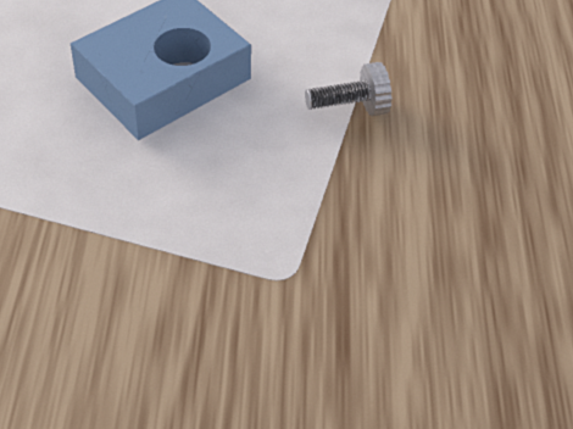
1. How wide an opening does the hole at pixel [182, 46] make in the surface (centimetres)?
2.6 cm
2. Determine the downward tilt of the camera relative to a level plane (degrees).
51°
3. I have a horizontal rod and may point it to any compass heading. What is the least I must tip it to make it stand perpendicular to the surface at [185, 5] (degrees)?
90°
